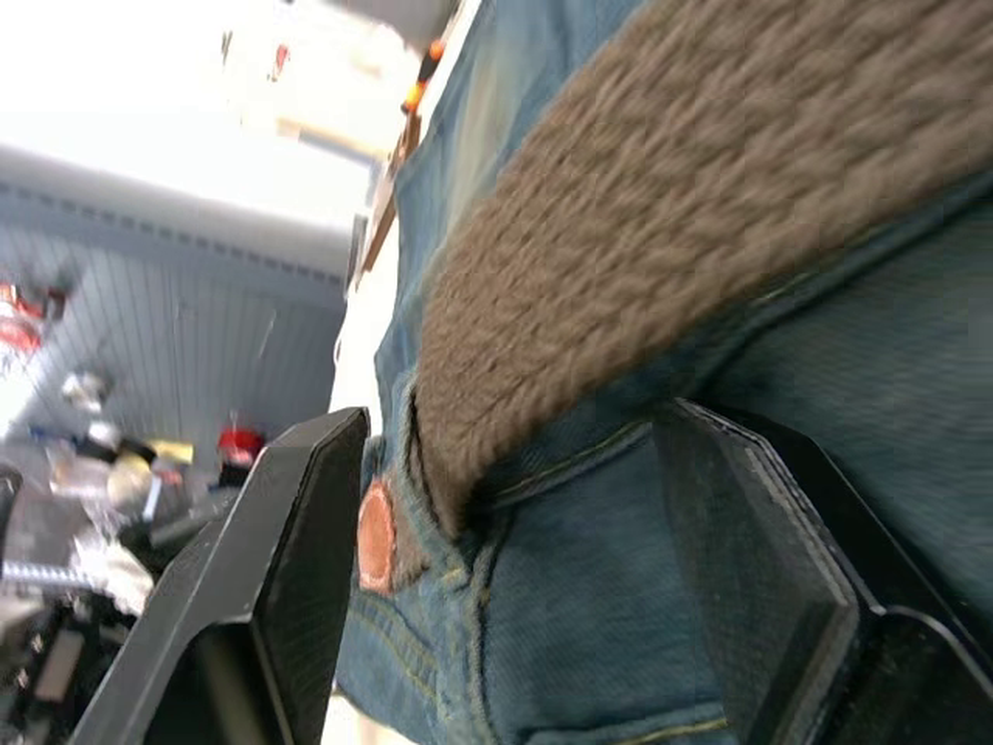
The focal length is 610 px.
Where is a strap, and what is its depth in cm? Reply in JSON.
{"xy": [730, 143], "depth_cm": 6.3}
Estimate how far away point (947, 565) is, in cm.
6.2
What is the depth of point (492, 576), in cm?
11.0
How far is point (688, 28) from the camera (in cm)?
6.2
